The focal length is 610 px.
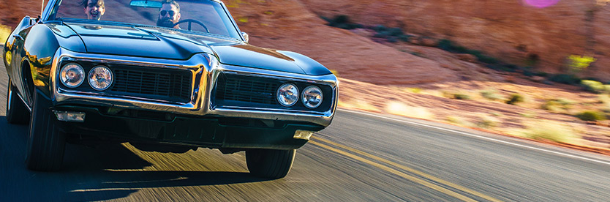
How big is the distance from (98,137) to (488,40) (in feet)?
117

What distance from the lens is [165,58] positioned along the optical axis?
3.87 metres

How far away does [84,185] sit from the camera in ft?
13.8

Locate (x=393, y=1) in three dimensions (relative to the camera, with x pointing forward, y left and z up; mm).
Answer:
(40118, -5594, 6352)

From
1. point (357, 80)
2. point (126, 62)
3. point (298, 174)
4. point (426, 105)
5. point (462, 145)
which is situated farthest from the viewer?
point (357, 80)

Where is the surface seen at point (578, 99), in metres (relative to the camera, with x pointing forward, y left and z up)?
(27.41, -11.68, 0.07)

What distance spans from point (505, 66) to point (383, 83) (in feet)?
38.4

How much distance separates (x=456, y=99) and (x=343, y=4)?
1669cm

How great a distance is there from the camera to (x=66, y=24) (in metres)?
4.94

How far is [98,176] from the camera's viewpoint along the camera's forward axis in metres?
4.54

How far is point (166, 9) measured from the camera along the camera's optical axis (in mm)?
5583

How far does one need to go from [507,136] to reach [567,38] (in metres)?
27.6

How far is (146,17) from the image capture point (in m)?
5.45

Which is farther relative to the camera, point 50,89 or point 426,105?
point 426,105

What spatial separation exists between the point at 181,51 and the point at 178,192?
1014 millimetres

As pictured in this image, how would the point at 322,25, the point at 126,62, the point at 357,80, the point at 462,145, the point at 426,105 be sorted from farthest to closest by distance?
the point at 322,25 → the point at 357,80 → the point at 426,105 → the point at 462,145 → the point at 126,62

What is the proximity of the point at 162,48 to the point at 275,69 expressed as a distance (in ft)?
2.56

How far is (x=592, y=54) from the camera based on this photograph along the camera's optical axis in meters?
36.3

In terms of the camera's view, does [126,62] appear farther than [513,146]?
No

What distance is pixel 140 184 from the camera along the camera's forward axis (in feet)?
14.5

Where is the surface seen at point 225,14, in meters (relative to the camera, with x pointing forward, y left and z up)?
(5.98, 0.78, 0.85)

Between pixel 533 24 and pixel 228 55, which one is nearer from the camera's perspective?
pixel 228 55

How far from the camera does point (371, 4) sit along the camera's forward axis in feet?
130
